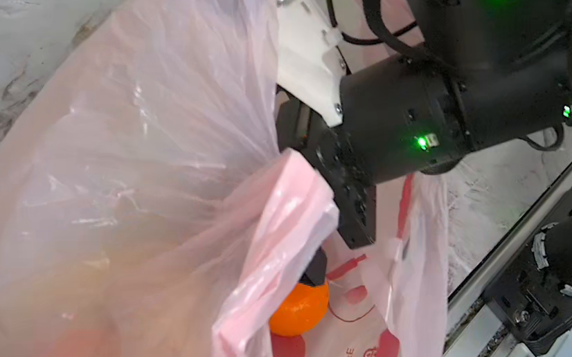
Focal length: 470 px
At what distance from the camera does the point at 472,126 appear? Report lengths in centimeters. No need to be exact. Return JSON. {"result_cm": 21}
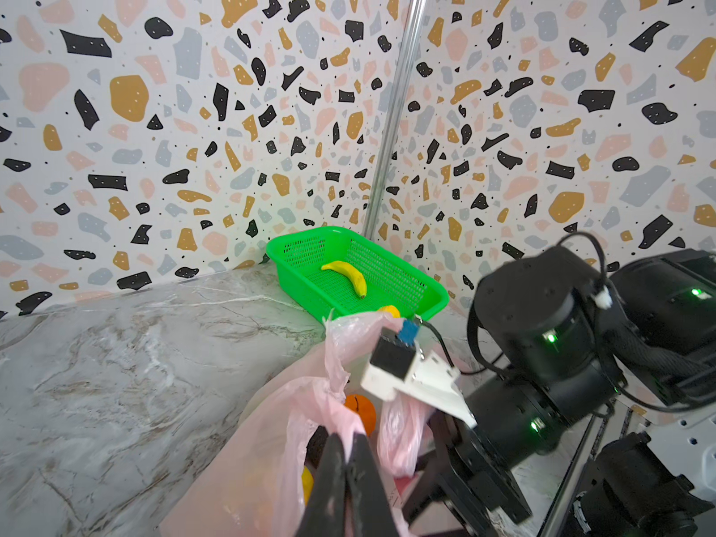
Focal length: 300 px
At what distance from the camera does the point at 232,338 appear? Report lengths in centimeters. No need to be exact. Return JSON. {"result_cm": 55}
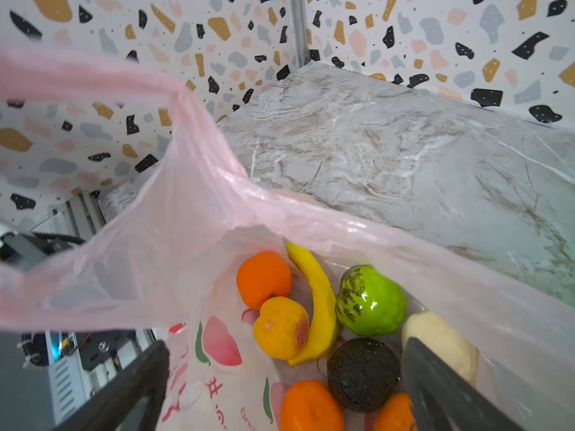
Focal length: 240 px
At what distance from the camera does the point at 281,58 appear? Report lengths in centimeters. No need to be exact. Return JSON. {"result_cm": 76}
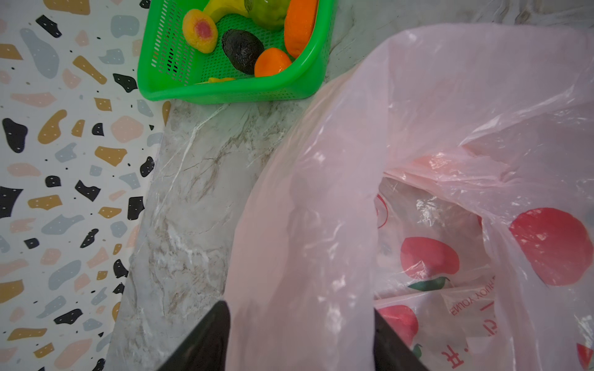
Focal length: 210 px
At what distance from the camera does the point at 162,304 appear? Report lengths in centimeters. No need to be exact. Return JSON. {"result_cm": 43}
